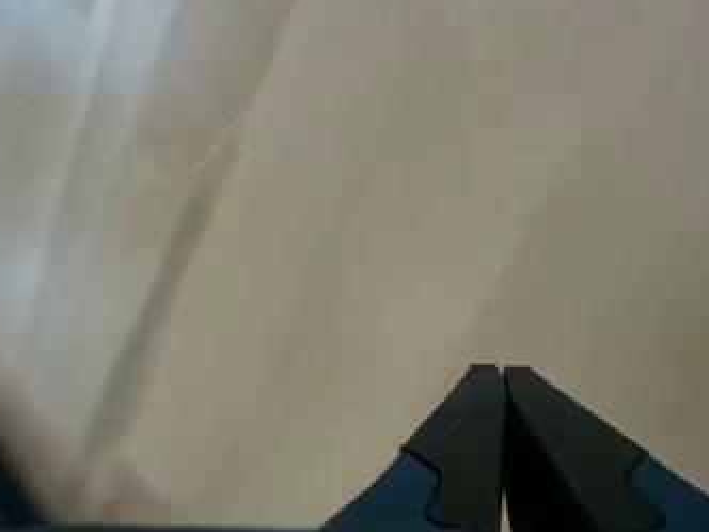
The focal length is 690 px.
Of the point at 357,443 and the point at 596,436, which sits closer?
the point at 596,436

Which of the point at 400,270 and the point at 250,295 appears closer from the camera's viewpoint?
the point at 400,270

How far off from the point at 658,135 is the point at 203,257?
5.66 inches

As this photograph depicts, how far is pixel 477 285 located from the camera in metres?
0.164

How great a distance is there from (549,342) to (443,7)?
3.31 inches

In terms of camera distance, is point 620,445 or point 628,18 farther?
point 628,18

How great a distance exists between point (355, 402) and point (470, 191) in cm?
6.7

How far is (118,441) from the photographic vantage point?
10.31 inches

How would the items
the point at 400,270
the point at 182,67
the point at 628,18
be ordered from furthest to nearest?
the point at 182,67 > the point at 400,270 > the point at 628,18

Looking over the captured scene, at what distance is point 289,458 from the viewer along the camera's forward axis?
0.679 ft

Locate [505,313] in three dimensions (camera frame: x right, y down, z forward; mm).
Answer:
(35, 11, 160)

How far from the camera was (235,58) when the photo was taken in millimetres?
212

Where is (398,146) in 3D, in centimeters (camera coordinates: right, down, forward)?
(1.1, -3.0, 17.7)

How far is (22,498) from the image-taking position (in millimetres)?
309

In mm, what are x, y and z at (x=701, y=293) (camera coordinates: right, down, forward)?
(69, 5, 132)

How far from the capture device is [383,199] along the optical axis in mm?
181

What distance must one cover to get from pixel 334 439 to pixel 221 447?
4.9 cm

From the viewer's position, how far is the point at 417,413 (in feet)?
0.580

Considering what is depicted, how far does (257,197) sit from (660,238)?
0.385ft

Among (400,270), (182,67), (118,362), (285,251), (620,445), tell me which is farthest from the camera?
(118,362)

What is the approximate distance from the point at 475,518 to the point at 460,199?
11.3 cm

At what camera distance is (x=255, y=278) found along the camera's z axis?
0.695 feet

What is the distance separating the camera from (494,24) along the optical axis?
15.8cm
